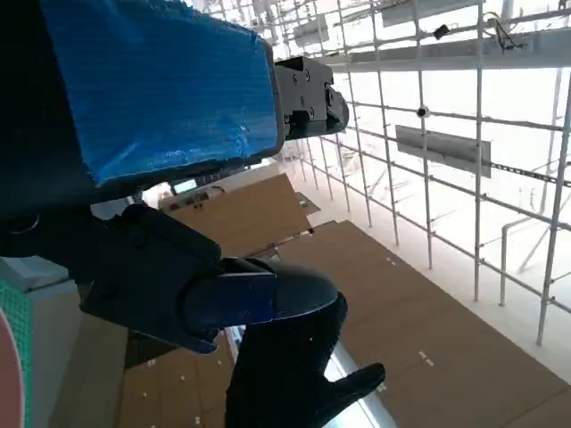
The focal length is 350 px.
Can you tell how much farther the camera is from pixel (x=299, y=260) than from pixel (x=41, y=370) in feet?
Approximately 5.0 ft.

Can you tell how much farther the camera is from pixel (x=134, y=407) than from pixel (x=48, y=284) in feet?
Approximately 3.9 ft.

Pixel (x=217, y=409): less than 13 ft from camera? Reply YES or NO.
YES.

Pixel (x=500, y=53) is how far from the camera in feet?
Approximately 6.8 ft.

